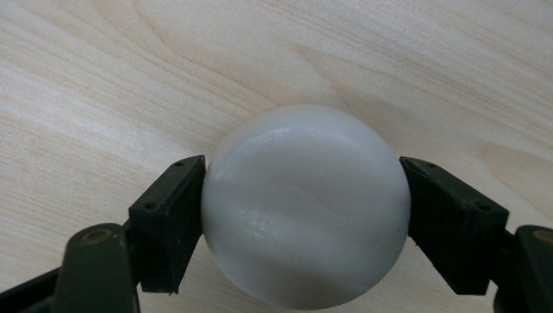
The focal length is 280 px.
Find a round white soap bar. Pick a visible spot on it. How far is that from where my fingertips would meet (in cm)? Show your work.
Where the fingertips would meet: at (298, 172), depth: about 11.2 cm
Round white soap bar: at (305, 198), depth: about 7.8 cm
Forward = object depth - fingertip depth = 7.8 - 11.2 = -3.4 cm
Right of the fingertips: about -0.1 cm
Down from the fingertips: about 0.5 cm
Total distance = sqrt(forward^2 + right^2 + down^2) = sqrt((-3.4)^2 + (-0.1)^2 + 0.5^2) = 3.4 cm
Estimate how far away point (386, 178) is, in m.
0.079
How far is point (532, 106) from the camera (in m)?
0.118
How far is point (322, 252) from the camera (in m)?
0.081
